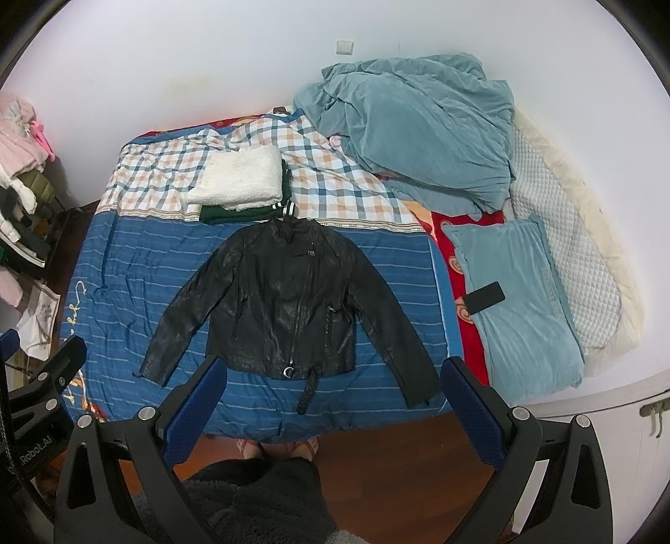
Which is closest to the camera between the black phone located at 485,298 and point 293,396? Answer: point 293,396
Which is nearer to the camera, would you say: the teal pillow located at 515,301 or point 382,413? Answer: point 382,413
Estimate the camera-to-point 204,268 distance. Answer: 80.8cm
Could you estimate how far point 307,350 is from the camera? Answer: 73.4cm
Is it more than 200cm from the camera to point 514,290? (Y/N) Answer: N
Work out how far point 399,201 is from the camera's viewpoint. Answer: 100.5cm
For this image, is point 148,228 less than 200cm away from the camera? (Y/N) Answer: Y
